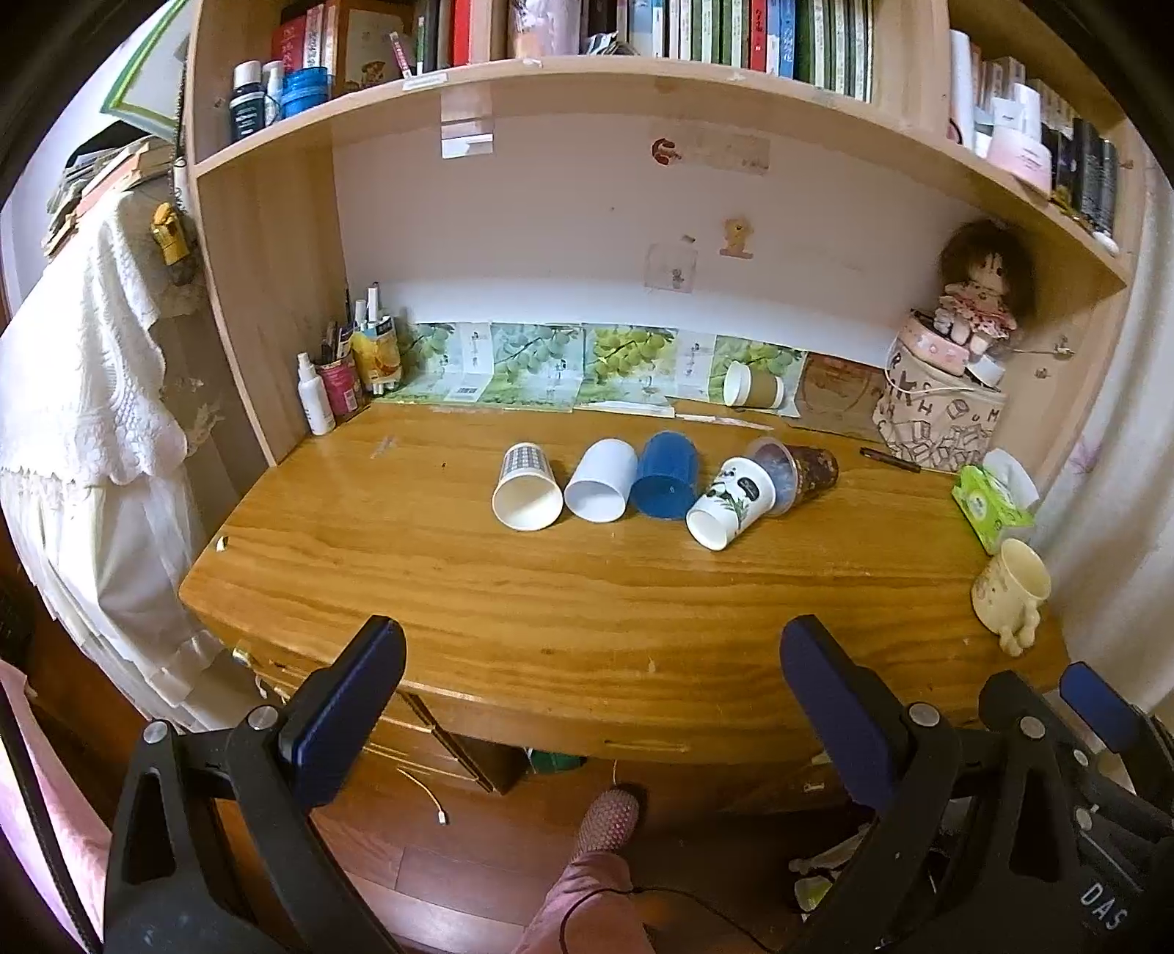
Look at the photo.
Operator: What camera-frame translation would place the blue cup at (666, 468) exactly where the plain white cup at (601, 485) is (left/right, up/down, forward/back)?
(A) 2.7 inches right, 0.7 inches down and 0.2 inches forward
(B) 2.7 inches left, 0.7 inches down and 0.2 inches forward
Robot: B
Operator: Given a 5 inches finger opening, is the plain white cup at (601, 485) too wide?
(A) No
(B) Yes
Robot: A
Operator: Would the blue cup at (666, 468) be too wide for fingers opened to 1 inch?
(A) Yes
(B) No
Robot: A
